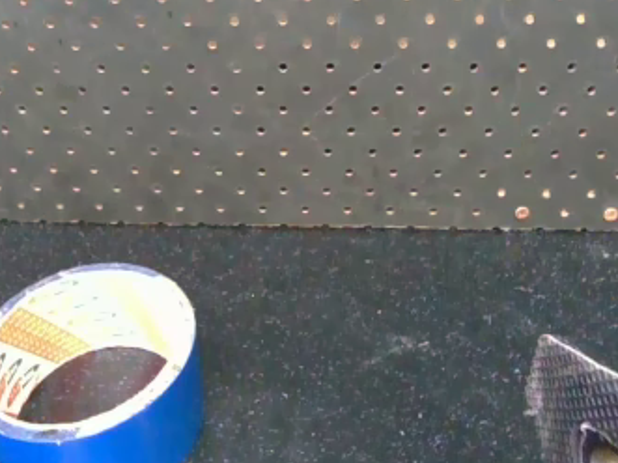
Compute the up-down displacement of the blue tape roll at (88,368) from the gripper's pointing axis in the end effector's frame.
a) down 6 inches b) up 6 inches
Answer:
a
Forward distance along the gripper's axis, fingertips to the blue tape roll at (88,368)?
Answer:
5 inches
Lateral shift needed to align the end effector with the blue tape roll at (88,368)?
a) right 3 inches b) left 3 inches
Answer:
b
